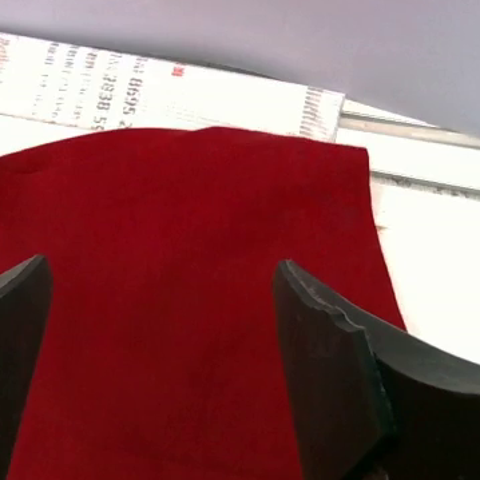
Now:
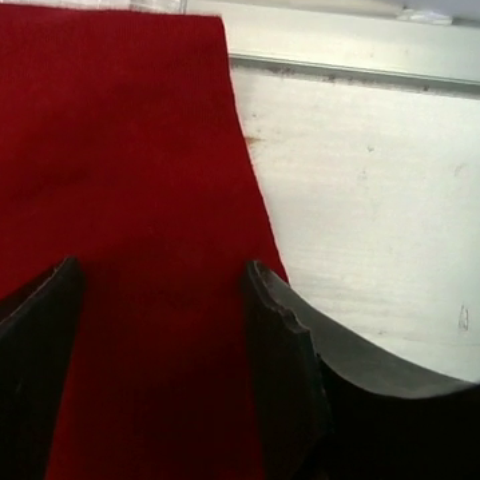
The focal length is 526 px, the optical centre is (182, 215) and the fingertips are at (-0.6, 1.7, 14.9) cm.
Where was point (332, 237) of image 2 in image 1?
[439, 301]
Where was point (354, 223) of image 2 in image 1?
[456, 293]
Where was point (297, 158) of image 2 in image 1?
[414, 243]
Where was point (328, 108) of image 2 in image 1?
[437, 211]
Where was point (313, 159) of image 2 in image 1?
[426, 245]
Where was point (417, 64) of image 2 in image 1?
out of view
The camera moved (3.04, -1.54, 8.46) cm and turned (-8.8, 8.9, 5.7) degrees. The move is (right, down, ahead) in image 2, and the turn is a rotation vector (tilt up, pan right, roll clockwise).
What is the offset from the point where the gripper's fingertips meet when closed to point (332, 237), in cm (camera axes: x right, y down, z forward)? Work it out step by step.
Same point in image 1: (439, 301)
Lens distortion: small
With the camera's turn undone = (439, 301) rotated by (8.8, -8.9, -5.7) degrees = (345, 197)
Disparity in y = 197 − 237 = -40 px
Pixels from centre = 197 − 215 = -18 px
Depth = (focal length × move down − pixels from centre × move ahead) / disparity = (526 × (-1.54) − (-18) × 8.46) / (-40) = (-810.04 − (-152.28)) / (-40) = -657.76 / (-40) = 16.4 cm
Right of the camera = (x − centre x) × depth / focal length = (332 − 182) × 16.4 / 526 = 4.7 cm
Down from the camera = (y − centre y) × depth / focal length = (237 − 215) × 16.4 / 526 = 0.7 cm
Offset = (right, down, depth) − fingertips = (4.7, 0.7, 16.4) − (-0.6, 1.7, 14.9) = (5.3, -1.0, 1.5) cm
If I closed now, would that point be between the fingertips? no
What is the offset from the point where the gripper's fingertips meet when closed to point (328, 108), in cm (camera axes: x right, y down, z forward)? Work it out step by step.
Same point in image 1: (437, 211)
Lens distortion: small, but the shift is too small to rely on once the turn is undone
Estimated depth ≈ 16.0 cm
Right of the camera = (x − centre x) × depth / focal length = (328 − 182) × 16.0 / 526 = 4.4 cm
Down from the camera = (y − centre y) × depth / focal length = (108 − 215) × 16.0 / 526 = -3.3 cm
Offset = (right, down, depth) − fingertips = (4.4, -3.3, 16.0) − (-0.6, 1.7, 14.9) = (5.0, -5.0, 1.1) cm
If I closed now, would that point be between the fingertips? no
